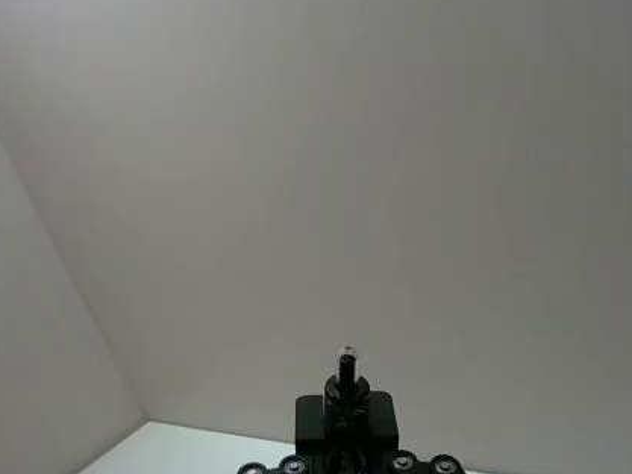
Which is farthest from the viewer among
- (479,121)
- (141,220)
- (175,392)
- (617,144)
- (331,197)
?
(175,392)

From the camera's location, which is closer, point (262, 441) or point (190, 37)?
point (190, 37)

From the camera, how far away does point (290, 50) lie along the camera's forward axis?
54.4 cm

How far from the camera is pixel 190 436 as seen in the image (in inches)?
33.03

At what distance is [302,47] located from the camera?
53.3cm

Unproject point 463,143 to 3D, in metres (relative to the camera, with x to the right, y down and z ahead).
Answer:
(0.122, -0.078, 0.489)

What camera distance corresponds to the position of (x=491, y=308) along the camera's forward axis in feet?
1.730

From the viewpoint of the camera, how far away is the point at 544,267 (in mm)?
480

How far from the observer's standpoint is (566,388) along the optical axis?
0.503 metres

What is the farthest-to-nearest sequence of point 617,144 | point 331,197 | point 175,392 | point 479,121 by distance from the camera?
point 175,392 > point 331,197 > point 479,121 > point 617,144

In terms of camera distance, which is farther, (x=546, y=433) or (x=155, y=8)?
(x=155, y=8)

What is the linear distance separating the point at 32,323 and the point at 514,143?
732 millimetres

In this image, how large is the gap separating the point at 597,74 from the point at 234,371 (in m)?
0.579

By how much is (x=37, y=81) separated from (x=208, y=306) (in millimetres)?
374

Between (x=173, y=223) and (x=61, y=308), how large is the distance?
0.969 ft

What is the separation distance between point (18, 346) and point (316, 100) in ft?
1.968

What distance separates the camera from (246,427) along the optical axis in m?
0.838

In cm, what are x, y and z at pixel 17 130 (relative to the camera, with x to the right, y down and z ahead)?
(-43.3, -15.4, 87.3)

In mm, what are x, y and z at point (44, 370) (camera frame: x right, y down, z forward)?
(-398, 196, 885)

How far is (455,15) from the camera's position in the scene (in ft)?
1.469

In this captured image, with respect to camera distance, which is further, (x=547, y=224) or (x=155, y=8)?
(x=155, y=8)

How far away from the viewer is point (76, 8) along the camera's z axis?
681 mm

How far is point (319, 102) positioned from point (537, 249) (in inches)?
9.09
